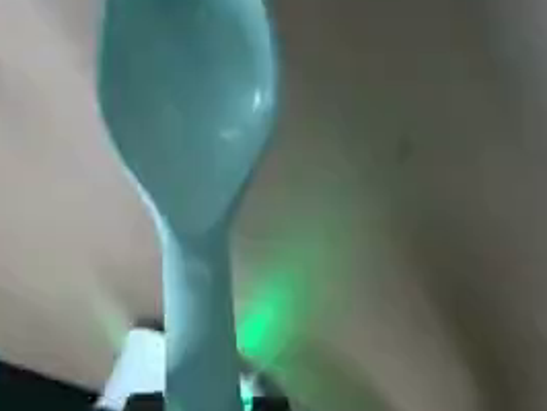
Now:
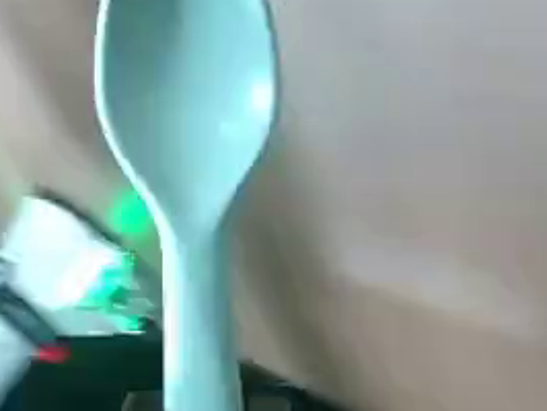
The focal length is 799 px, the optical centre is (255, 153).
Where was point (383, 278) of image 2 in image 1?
out of view
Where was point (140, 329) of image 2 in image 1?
out of view
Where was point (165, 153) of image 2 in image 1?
moved
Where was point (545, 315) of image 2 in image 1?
out of view
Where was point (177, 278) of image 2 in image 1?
moved
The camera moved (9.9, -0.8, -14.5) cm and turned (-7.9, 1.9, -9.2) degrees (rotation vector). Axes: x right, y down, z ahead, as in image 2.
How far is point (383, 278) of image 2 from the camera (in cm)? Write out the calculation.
Match in image 1: out of view, so can't triangulate
Depth by eye ≈ 61.2 cm
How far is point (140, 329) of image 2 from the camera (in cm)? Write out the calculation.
Match in image 1: out of view, so can't triangulate
Depth by eye ≈ 84.3 cm
